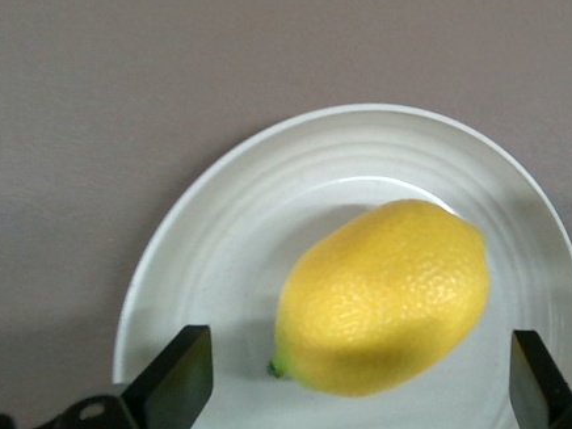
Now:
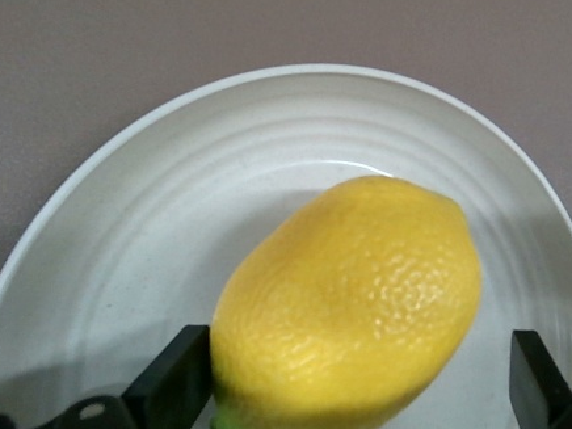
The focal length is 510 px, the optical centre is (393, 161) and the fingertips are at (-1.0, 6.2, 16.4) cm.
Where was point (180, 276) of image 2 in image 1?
[255, 266]
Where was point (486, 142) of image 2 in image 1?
[496, 162]
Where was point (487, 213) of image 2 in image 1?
[492, 213]
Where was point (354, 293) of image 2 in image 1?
[391, 283]
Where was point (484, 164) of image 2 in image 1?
[494, 179]
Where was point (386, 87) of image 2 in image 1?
[416, 120]
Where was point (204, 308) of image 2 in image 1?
[273, 289]
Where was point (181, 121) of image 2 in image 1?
[259, 150]
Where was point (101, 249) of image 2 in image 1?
[198, 247]
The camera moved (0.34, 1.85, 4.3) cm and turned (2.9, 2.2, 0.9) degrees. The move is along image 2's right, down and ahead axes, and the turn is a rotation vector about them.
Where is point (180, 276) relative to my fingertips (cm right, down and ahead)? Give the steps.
Match in image 1: (255, 266)
Lens distortion: small
With the camera's turn undone = (255, 266) rotated by (-2.9, -2.2, -0.9) degrees = (234, 297)
Disparity in x = 234 - 180 = 54 px
Pixels from centre = 234 - 393 = -159 px
Depth = (focal length * move right - pixels from centre * move ahead) / disparity = (510 * 0.34 - (-159) * 4.3) / 54 = (173.4 - (-683.7)) / 54 = 857.1 / 54 = 15.9 cm
Right of the camera = (x - centre x) * depth / focal length = (180 - 393) * 15.9 / 510 = -6.6 cm
Down from the camera = (y - centre y) * depth / focal length = (276 - 161) * 15.9 / 510 = 3.6 cm
From the fingertips = (right, down, depth) - fingertips = (-6.6, 3.6, 15.9) - (-1.0, 6.2, 16.4) = (-5.6, -2.6, -0.5) cm
Would closing now pinch that exact spot? no
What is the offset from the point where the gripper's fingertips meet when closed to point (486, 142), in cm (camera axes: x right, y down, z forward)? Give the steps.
Match in image 1: (496, 162)
Lens distortion: small
With the camera's turn undone = (496, 162) rotated by (-2.9, -2.2, -0.9) degrees = (476, 186)
Disparity in y = 186 - 142 = 44 px
Pixels from centre = 186 - 161 = 25 px
Depth = (focal length * move down - pixels from centre * move ahead) / disparity = (510 * 1.85 - 25 * 4.3) / 44 = (943.5 - 107.5) / 44 = 836 / 44 = 19.0 cm
Right of the camera = (x - centre x) * depth / focal length = (486 - 393) * 19.0 / 510 = 3.5 cm
Down from the camera = (y - centre y) * depth / focal length = (142 - 161) * 19.0 / 510 = -0.7 cm
From the fingertips = (right, down, depth) - fingertips = (3.5, -0.7, 19.0) - (-1.0, 6.2, 16.4) = (4.5, -6.9, 2.6) cm
Would closing now pinch that exact spot? no
